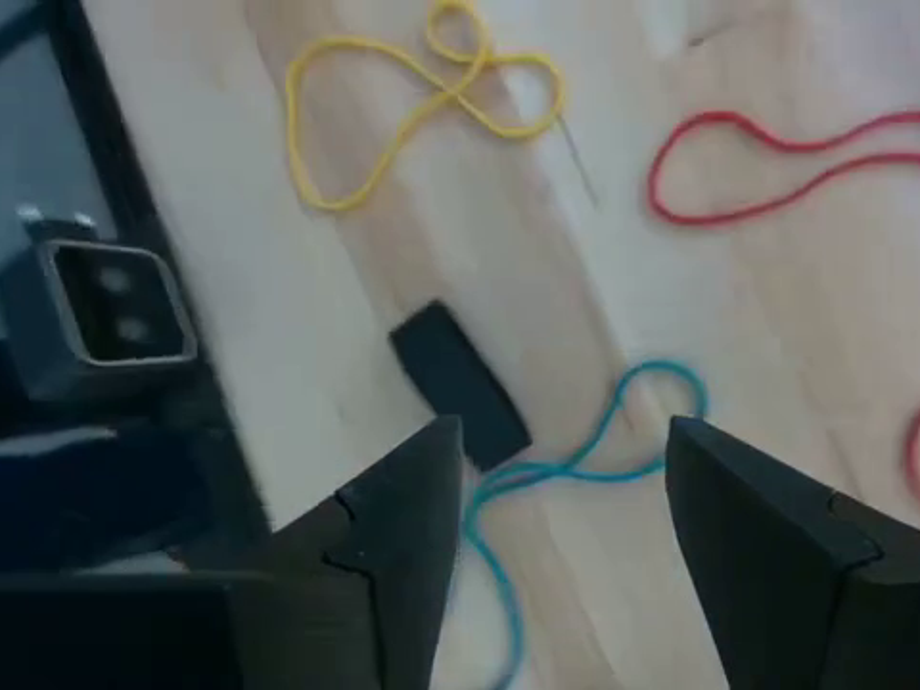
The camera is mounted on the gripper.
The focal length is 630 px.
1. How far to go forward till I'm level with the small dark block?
8.4 centimetres
